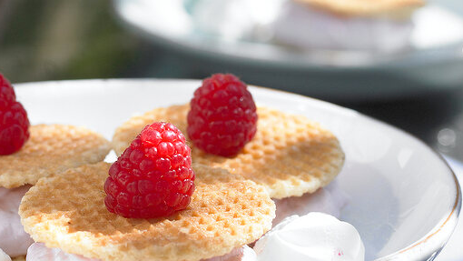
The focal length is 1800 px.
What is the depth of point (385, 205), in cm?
53.8
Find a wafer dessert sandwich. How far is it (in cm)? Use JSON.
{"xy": [143, 225], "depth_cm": 48.0}
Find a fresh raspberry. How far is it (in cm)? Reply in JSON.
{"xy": [151, 174], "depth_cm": 47.4}
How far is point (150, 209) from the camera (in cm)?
48.0
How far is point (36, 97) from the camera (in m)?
0.594
